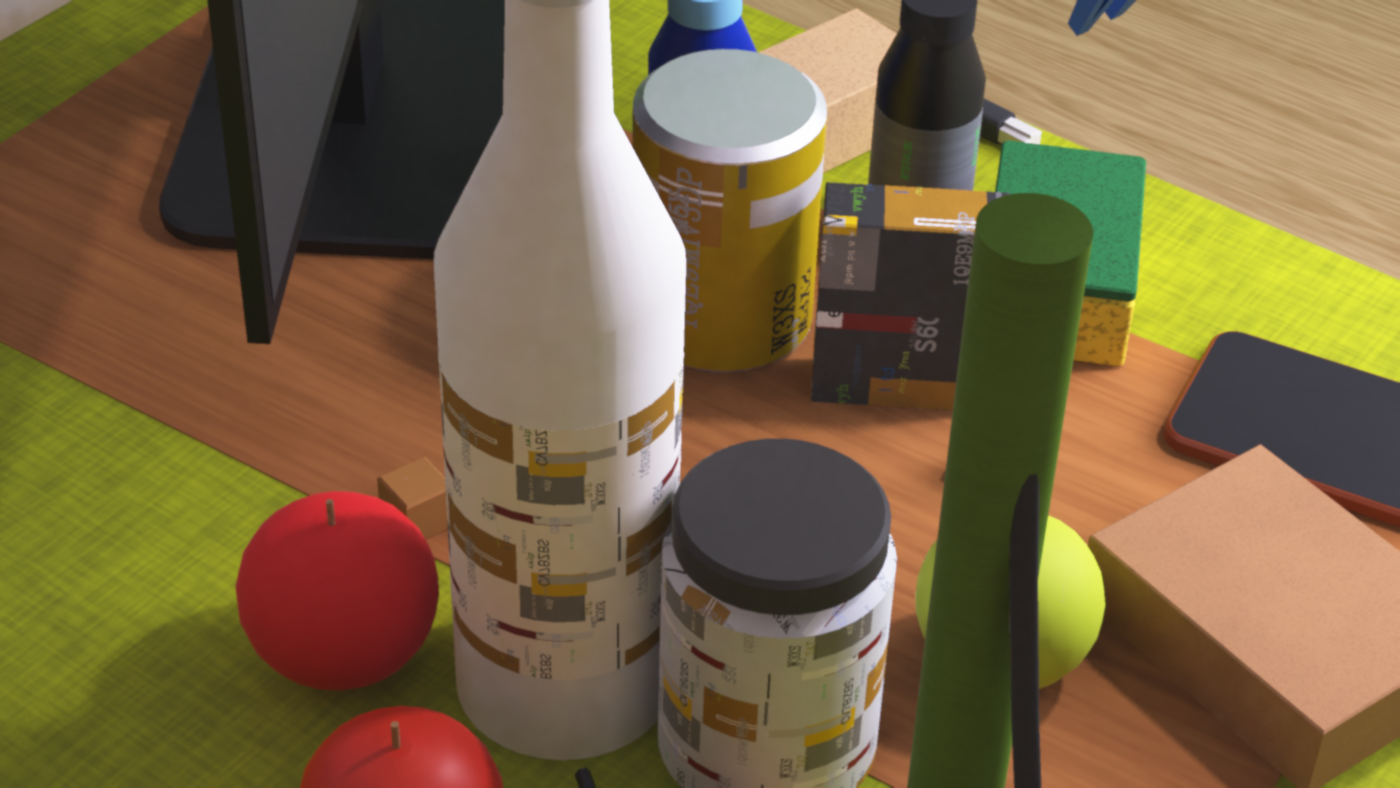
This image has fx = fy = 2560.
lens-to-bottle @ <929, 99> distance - 102 cm.
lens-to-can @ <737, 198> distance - 96 cm.
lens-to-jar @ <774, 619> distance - 79 cm.
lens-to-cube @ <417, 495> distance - 93 cm.
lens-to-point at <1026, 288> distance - 46 cm.
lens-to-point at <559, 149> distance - 73 cm.
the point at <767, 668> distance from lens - 79 cm.
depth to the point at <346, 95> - 112 cm.
